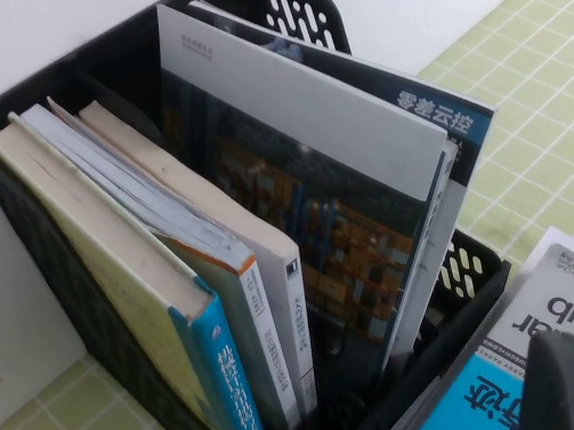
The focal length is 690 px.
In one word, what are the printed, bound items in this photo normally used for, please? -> Reading
Tell me which of the surface at column 216, row 241 and the surface at column 500, row 246 sits nearer to the lens. Reply in plain English. -> Of the two, the surface at column 216, row 241 and the surface at column 500, row 246, the one nearest the camera is the surface at column 216, row 241.
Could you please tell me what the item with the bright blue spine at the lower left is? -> It is a thick book with a yellowish cover.
Can you tell how far the surface at column 567, row 363 is from the camera? (Unit: millimeters) Reply in plain English. -> In this image, the depth of the surface at column 567, row 363 is roughly 98 mm.
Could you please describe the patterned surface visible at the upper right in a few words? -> Light green with a white grid
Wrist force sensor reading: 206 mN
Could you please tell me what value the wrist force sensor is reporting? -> The wrist force sensor is reporting 206 mN.
Does the surface at column 441, row 178 sit beyond the 900 mm mark from the camera? Answer yes or no. -> No
Is the dark-covered booklet at column 300, row 210 more in the foreground than the surface at column 223, row 316? Answer yes or no. -> No
